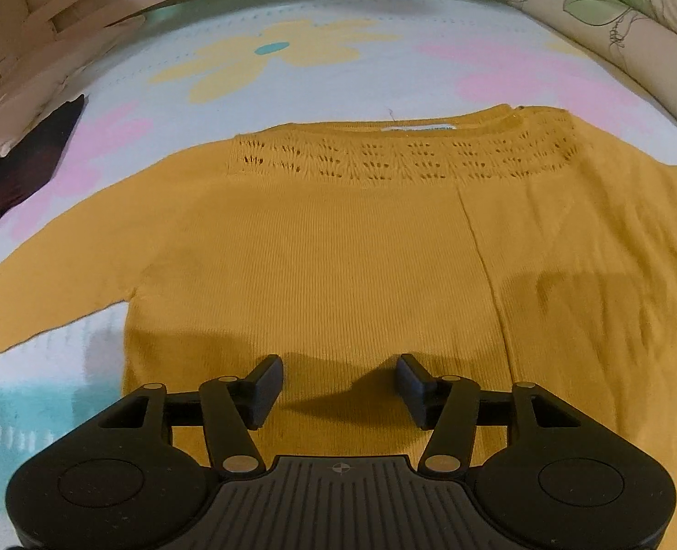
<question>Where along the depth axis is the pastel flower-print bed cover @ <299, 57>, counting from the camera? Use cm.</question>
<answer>33.2 cm</answer>
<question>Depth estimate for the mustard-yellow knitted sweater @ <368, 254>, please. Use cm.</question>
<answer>16.9 cm</answer>
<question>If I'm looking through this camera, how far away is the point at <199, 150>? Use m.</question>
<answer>0.232 m</answer>
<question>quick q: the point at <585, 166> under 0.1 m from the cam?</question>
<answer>No</answer>
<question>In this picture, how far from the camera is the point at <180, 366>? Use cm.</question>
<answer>14.7 cm</answer>
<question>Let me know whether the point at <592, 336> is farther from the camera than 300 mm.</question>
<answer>No</answer>
